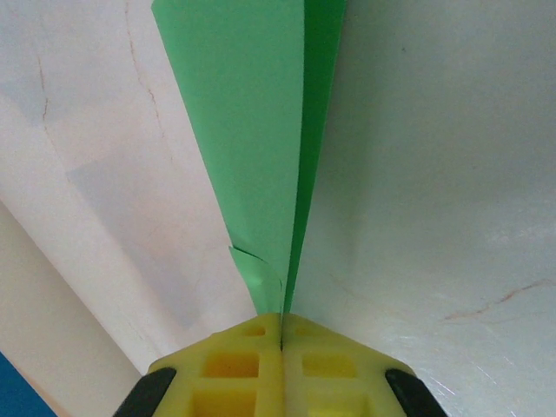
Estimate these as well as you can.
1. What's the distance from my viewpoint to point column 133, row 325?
17.1in
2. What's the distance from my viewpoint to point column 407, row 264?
4.5in
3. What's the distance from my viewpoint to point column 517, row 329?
4.0in
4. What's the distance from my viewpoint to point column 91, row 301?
21.0in
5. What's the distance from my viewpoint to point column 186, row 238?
8.2in
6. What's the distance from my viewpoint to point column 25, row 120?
10.8in
